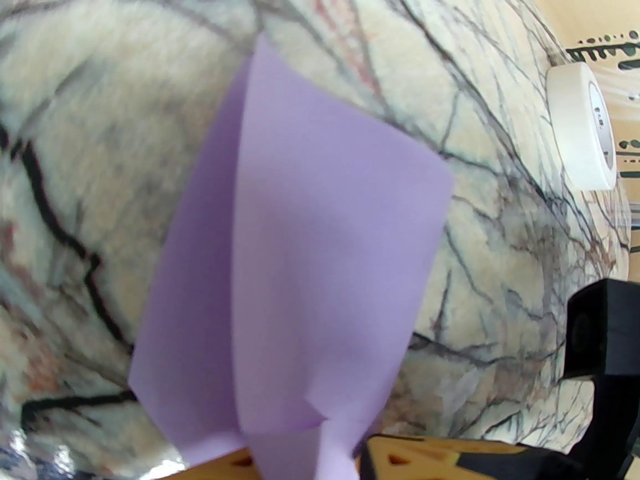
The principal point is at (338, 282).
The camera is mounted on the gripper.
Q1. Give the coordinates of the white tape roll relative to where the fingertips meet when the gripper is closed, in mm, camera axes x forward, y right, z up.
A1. (115, 203, 173)

